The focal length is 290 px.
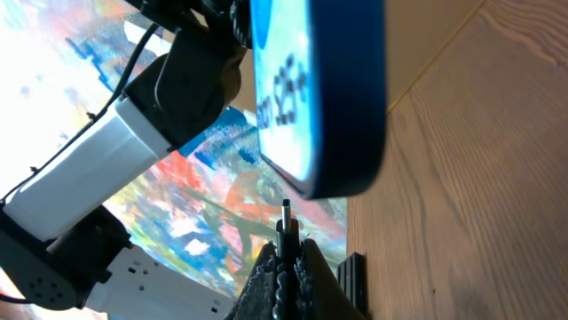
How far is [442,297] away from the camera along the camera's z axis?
1.108ft

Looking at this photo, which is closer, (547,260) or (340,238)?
(547,260)

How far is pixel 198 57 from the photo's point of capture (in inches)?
7.55

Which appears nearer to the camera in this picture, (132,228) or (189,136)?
(189,136)

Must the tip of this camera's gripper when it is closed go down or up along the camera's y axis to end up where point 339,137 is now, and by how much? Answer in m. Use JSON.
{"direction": "up", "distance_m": 0.037}

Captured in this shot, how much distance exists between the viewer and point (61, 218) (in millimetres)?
262

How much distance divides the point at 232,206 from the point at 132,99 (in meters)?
0.903

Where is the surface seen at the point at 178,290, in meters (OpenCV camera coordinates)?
(-0.119, 0.154, 0.334)

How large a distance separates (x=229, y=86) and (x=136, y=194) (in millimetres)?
1095

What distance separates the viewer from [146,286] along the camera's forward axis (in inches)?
12.42

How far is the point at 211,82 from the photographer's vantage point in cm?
19.9

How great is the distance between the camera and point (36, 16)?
0.790m

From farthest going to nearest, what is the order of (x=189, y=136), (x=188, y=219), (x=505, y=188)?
(x=188, y=219) → (x=505, y=188) → (x=189, y=136)

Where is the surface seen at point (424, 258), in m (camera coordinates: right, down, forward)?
(0.196, 0.136, 0.391)

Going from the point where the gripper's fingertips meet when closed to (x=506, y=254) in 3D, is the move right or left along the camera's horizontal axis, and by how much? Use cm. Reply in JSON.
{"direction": "right", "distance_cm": 23.1}

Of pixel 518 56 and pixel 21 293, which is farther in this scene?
pixel 518 56

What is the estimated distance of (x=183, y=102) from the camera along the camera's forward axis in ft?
0.661

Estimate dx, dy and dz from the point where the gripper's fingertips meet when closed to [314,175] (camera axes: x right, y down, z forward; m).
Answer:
(0.004, -0.033, -0.061)

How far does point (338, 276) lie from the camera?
542mm

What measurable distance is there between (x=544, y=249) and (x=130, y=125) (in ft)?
1.233

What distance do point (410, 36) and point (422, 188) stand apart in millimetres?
360

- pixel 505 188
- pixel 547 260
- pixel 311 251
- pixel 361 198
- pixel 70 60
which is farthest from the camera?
pixel 70 60

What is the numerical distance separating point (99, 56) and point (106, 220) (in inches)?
27.26

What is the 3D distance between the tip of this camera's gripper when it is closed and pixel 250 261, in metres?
1.255

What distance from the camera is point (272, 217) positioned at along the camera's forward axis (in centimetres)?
106.9

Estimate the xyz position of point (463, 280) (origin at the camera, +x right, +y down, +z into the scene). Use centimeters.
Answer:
(20.6, 13.8, 32.2)

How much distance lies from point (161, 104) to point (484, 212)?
369 millimetres
